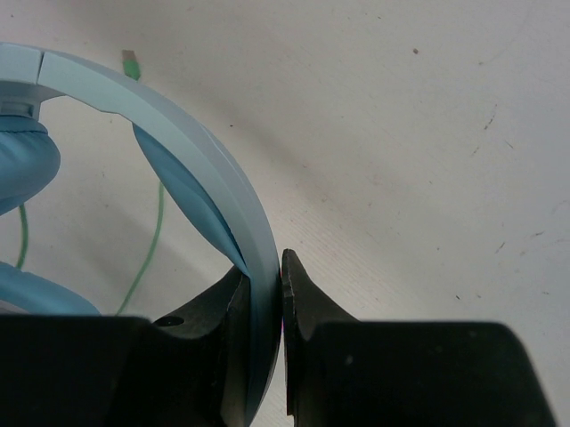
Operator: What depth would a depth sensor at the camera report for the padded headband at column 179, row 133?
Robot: 0.098 m
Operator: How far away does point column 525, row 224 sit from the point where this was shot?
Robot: 0.358 m
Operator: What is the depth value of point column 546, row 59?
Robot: 0.383 m
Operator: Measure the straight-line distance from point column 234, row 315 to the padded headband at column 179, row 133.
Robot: 0.052 m
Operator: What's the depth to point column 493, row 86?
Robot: 0.377 m
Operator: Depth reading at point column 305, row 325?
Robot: 0.074 m
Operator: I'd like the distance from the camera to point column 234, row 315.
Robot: 0.083 m
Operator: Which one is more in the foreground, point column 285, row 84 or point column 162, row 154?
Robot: point column 162, row 154
